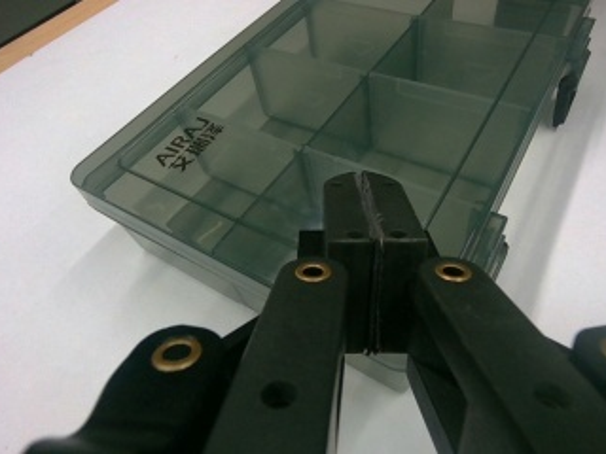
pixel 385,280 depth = 3 in
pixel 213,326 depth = 6 in
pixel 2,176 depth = 9 in
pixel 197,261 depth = 6 in
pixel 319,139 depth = 6 in
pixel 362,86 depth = 6 in
